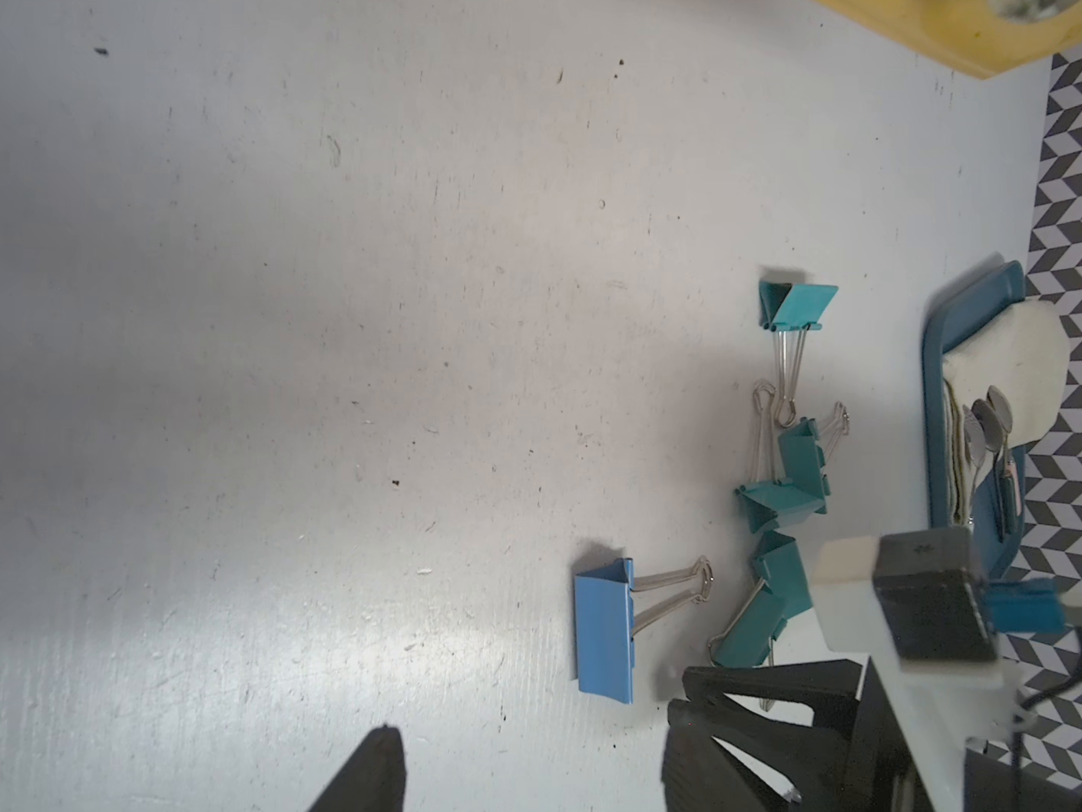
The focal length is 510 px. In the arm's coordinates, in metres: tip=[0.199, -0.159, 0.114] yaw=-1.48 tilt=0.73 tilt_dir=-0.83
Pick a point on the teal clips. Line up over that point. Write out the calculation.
Teal clips: pixel (789, 494)
Going straight down, the gripper lands at: (341, 594)
Error right in the picture: about 0.258 m
Error up in the picture: about 0.014 m
Picture right, in the arm's axes = (cos(yaw), sin(yaw)) = (cos(-1.48), sin(-1.48)) = (0.091, -0.996)
Picture up, in the arm's axes = (-sin(yaw), cos(yaw)) = (0.996, 0.091)
Move = error right * picture right + error up * picture up = 0.258 * (0.091, -0.996) + 0.014 * (0.996, 0.091) = (0.037, -0.256) m
Target = tip + move = (0.199, -0.159) + (0.037, -0.256) = (0.236, -0.415) m
Distance to move = sqrt(0.037^2 + (-0.256)^2) = 0.259 m
Lined up before the move (within 0.02 m)? 0.259 >= 0.02, so no
